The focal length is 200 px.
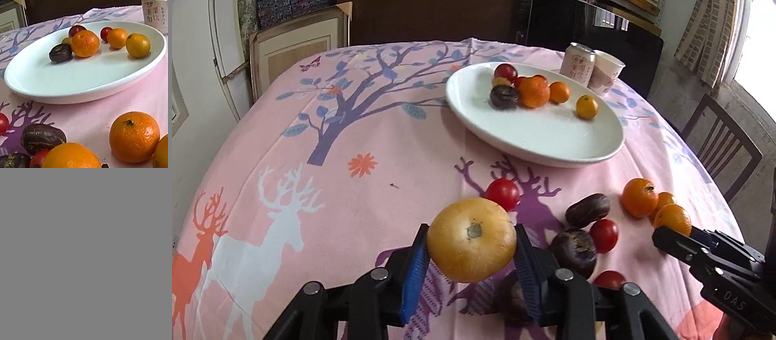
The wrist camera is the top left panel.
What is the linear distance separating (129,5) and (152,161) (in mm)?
1096

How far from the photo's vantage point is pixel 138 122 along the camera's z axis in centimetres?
15.0

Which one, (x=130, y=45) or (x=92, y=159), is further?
(x=130, y=45)

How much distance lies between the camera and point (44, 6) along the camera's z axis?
1.179 meters

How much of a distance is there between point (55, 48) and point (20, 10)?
3.236ft

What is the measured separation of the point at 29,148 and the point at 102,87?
0.094 meters

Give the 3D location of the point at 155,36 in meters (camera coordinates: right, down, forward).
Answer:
(0.115, -0.080, 0.300)

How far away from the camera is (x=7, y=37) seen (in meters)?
0.602

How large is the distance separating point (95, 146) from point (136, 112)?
5.4 cm

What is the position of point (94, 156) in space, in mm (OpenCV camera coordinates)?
(6, 40, 105)

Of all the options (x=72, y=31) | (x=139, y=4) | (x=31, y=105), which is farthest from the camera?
(x=139, y=4)

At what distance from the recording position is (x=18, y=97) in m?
0.292

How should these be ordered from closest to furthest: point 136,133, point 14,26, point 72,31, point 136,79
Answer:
point 136,133, point 136,79, point 72,31, point 14,26

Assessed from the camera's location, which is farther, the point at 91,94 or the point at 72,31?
the point at 72,31

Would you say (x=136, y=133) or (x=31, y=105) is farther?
(x=31, y=105)

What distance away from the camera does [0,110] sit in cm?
27.2

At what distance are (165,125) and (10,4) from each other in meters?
1.262

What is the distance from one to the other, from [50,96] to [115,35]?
17.2 cm

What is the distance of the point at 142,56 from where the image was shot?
0.931 feet

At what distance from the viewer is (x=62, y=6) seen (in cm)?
116.0

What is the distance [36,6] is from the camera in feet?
3.890

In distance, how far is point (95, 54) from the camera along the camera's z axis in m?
0.337

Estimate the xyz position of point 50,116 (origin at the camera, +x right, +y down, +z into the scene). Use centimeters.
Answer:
(-4.1, 3.9, 23.6)
